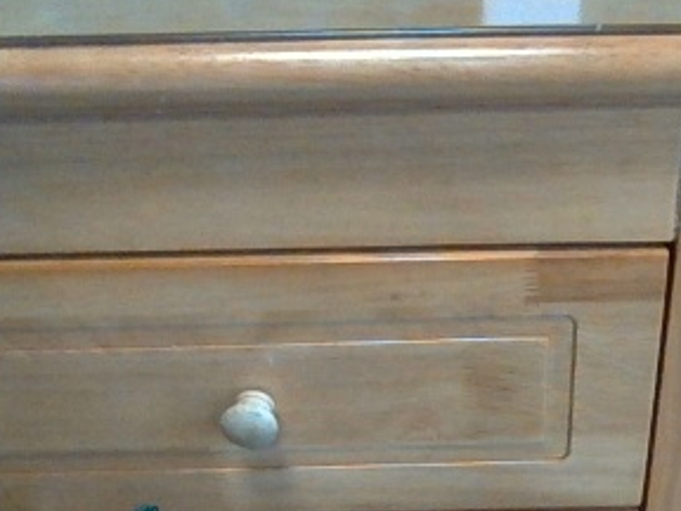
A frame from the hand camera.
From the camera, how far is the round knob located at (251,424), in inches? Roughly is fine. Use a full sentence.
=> In this image, the depth of the round knob located at (251,424) is roughly 17 in.
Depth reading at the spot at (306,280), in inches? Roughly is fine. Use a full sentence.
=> The picture puts the spot at (306,280) at a depth of 16 in.
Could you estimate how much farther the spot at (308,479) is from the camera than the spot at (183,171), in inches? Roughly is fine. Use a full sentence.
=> The depth offset of the spot at (308,479) relative to the spot at (183,171) is 3 in.
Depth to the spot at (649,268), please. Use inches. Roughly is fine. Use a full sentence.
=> The distance from the camera to the spot at (649,268) is 15 in.
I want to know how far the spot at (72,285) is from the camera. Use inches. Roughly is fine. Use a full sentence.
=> The spot at (72,285) appears at a camera distance of 17 in.
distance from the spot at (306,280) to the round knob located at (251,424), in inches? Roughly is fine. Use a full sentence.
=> Between the spot at (306,280) and the round knob located at (251,424), the distance is 3 in.
